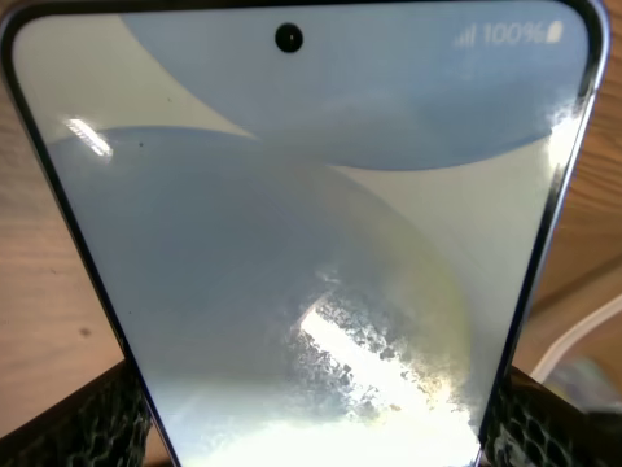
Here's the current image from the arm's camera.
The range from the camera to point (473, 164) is sixty millimetres.
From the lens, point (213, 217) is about sixty-three millimetres away.
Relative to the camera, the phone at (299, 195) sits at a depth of sixty-one millimetres.
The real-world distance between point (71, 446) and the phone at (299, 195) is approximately fifty-two millimetres.
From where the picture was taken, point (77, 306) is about one hundred seventy-four millimetres away.
